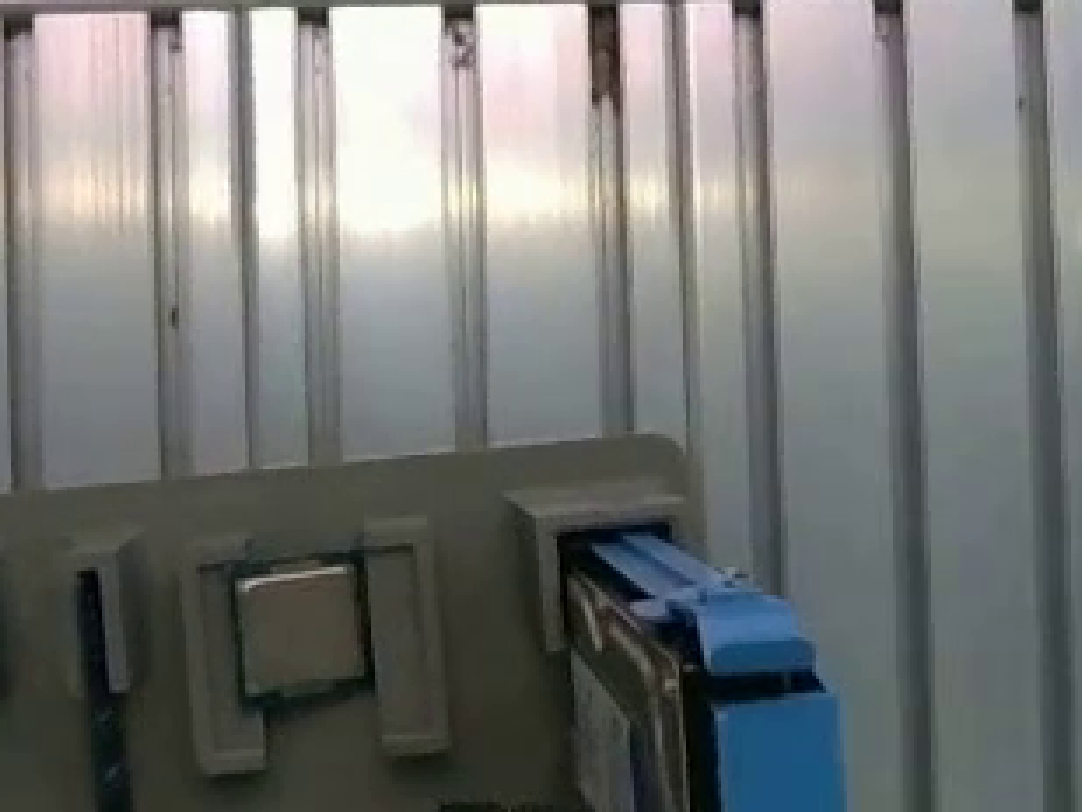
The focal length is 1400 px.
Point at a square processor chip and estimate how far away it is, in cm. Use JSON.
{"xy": [295, 624], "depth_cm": 35.6}
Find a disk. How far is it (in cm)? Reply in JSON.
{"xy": [709, 705], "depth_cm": 21.9}
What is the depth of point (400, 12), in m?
0.381
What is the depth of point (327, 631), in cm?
35.8
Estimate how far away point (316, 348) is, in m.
0.381
